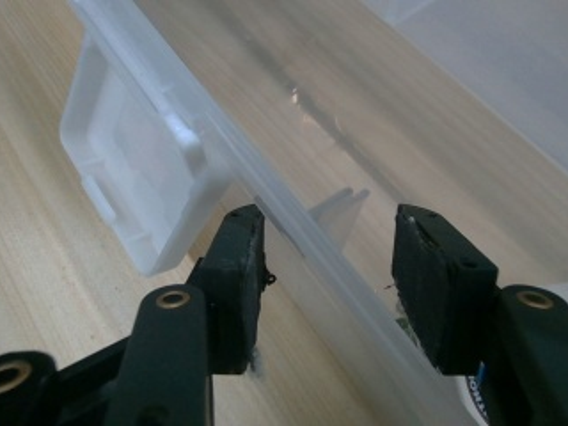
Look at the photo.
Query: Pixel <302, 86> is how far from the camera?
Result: 8.5 inches.
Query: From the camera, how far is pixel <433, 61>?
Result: 8.8 inches.
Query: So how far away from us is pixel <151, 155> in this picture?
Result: 4.4 inches.
